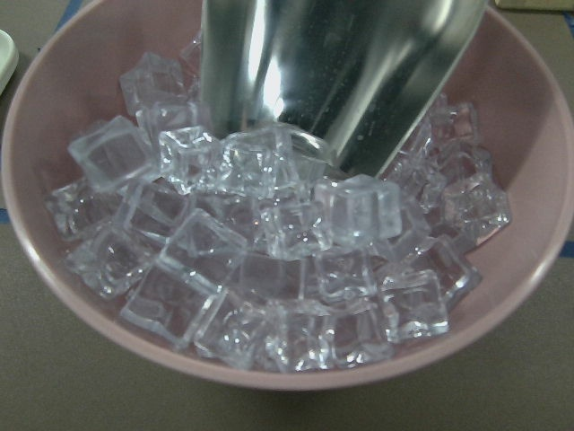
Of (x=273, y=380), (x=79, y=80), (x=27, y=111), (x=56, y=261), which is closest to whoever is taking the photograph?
(x=273, y=380)

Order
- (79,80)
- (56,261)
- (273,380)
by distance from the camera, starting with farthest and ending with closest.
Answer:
1. (79,80)
2. (56,261)
3. (273,380)

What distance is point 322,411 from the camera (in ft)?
0.624

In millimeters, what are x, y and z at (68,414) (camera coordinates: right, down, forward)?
(-99, 89, 188)

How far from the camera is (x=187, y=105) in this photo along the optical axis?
19.9 centimetres

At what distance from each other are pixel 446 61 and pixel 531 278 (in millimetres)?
81

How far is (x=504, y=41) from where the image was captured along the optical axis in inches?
6.95

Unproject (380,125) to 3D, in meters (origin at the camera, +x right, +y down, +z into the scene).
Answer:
(0.037, -0.037, 0.168)

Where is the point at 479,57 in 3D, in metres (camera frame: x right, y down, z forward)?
(0.087, -0.073, 0.190)

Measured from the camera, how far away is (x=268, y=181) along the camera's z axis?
18.1 centimetres

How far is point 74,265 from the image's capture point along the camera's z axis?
0.458ft

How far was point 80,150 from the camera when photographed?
0.171 m

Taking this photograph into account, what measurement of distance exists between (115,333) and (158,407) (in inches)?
3.79

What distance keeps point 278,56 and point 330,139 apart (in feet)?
0.133

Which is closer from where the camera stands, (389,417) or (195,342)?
(195,342)

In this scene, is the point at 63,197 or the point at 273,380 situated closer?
the point at 273,380

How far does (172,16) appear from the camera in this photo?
205 millimetres

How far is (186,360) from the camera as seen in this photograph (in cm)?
10.9

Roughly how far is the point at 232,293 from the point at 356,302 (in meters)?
0.046

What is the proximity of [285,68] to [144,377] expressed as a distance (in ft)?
0.501

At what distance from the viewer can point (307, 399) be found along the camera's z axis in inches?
7.59

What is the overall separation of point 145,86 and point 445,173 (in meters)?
0.147

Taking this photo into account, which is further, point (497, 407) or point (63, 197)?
point (497, 407)
